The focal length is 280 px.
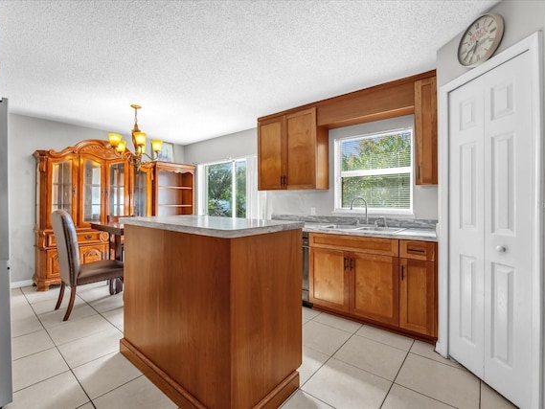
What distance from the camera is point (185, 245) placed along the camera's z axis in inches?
61.9

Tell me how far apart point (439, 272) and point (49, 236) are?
4.55 metres

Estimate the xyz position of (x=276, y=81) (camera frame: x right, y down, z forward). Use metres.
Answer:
(0.03, -1.24, 2.80)

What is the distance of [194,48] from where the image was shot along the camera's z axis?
2.18m

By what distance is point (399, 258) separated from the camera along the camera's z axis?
8.15 ft

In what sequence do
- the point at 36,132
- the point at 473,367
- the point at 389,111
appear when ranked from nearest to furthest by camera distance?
1. the point at 473,367
2. the point at 389,111
3. the point at 36,132

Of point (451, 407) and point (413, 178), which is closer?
point (451, 407)

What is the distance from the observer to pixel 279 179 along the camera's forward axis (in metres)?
3.68

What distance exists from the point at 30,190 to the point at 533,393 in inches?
217

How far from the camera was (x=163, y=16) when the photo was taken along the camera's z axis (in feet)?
5.97

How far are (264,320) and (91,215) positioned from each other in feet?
12.3

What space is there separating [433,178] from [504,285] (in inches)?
43.2

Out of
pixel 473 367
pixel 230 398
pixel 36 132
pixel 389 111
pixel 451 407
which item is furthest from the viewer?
pixel 36 132

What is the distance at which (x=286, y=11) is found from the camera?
1.78 meters

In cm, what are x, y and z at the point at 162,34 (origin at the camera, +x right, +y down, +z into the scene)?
(-80, -124, 200)

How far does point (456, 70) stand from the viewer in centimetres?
207

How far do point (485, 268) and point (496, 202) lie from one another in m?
0.44

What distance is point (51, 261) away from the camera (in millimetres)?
3666

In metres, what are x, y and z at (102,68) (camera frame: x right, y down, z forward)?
(-1.53, -1.22, 2.46)

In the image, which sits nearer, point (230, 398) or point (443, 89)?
point (230, 398)

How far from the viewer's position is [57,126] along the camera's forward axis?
408cm

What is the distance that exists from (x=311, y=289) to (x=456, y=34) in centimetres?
258

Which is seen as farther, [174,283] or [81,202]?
[81,202]
